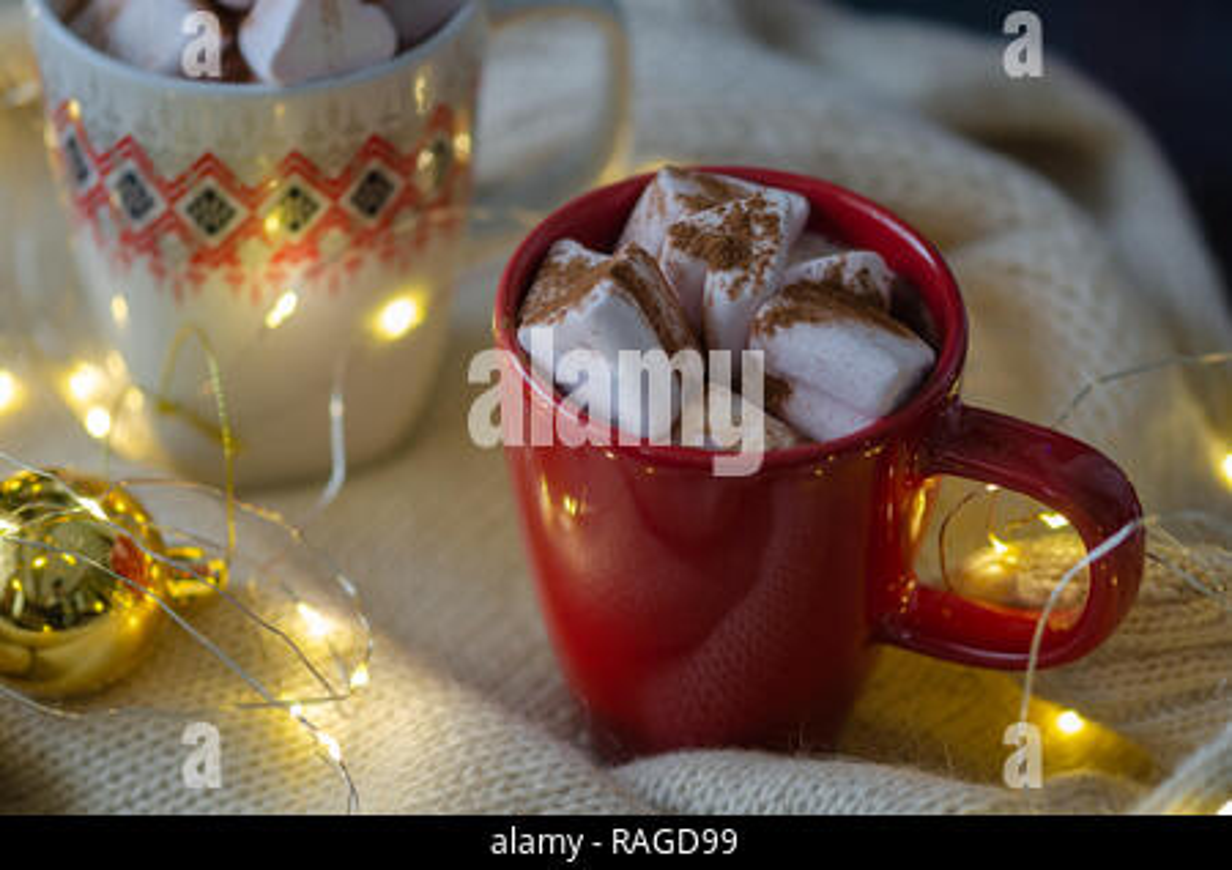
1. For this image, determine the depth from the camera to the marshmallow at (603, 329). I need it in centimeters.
39
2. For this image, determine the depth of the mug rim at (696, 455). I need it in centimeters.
39
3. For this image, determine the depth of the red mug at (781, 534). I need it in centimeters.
40
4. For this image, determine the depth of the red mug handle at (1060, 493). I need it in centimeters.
40
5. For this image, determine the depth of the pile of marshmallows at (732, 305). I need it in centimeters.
40
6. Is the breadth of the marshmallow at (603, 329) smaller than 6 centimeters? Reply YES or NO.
YES
